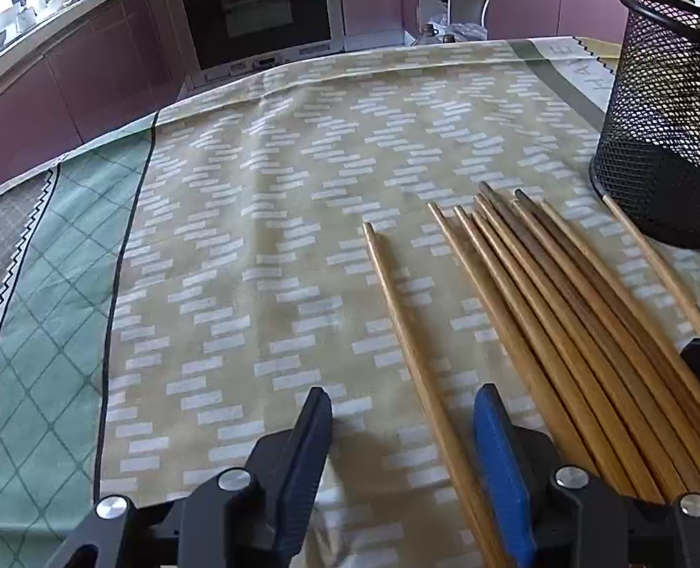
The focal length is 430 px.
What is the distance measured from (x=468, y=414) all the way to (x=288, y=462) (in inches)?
2.43

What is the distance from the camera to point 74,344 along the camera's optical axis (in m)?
0.159

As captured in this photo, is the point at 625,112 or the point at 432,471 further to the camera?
the point at 625,112

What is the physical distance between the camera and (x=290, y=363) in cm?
14.3

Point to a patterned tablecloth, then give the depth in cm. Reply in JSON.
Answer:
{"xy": [274, 230], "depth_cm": 18.6}

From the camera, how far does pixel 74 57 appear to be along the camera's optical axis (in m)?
0.886

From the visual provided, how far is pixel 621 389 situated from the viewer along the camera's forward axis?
4.48 inches

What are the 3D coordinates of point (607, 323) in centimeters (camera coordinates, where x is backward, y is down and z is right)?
(-13.1, 1.4, 9.0)

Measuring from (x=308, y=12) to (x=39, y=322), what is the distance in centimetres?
234.8

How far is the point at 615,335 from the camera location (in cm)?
12.8

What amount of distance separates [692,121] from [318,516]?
191 mm

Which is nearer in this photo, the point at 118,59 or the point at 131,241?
the point at 131,241

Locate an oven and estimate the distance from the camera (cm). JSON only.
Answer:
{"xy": [260, 1], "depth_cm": 188.0}

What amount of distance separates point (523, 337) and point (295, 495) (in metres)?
0.094

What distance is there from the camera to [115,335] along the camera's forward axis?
0.160 metres

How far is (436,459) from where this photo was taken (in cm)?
11.5

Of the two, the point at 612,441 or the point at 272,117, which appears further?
the point at 272,117

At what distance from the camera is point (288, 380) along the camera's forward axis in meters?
0.139

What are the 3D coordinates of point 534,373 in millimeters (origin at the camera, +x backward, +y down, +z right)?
(-125, 29, 58)

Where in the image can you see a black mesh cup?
(691, 119)
